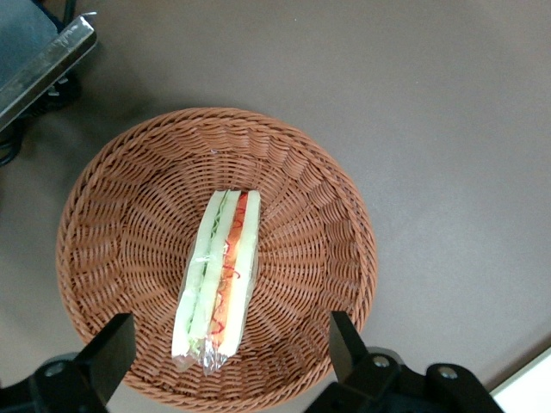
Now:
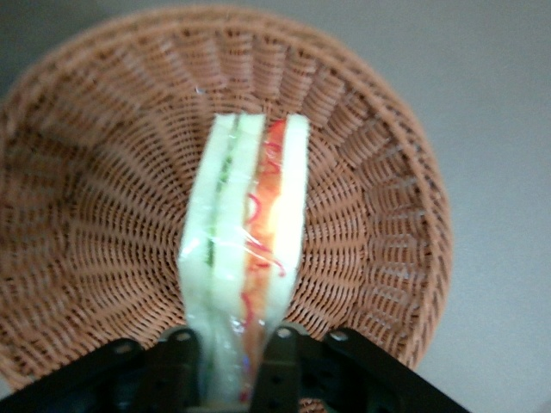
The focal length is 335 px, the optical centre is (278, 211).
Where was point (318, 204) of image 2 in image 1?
[291, 232]
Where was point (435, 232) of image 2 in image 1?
[364, 260]
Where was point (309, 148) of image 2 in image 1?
[287, 194]
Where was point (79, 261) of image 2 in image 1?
[126, 262]
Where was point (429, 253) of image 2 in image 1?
[360, 273]
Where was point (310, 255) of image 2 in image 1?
[284, 267]
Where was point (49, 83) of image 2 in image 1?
[118, 153]
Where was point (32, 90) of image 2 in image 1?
[107, 157]
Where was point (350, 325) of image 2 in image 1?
[312, 318]
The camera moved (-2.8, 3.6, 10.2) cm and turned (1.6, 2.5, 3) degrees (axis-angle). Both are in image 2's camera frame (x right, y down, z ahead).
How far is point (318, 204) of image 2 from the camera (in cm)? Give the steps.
Match in image 1: (291, 232)
Lens distortion: small
Corrected for the turn = (291, 232) rotated by (-1.6, -2.5, -3) degrees = (278, 241)
Shift in x = 278 − 318 = -40 px
Pixels from centre = 278 − 278 = 0 px
Depth = (focal length × move right − pixels from centre × move ahead) ÷ shift = (335 × (-2.8) − 0 × 10.2) ÷ (-40) = (-938 − 0) ÷ (-40) = -938 ÷ (-40) = 23.4 cm
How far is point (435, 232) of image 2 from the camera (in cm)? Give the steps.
Match in image 1: (364, 260)
Lens distortion: small
Corrected for the turn = (364, 260) rotated by (-1.6, -2.5, -3) degrees = (352, 265)
Shift in x = 352 − 435 = -83 px
Pixels from centre = 352 − 278 = 74 px
Depth = (focal length × move right − pixels from centre × move ahead) ÷ shift = (335 × (-2.8) − 74 × 10.2) ÷ (-83) = (-938 − 754.8) ÷ (-83) = -1692.8 ÷ (-83) = 20.4 cm
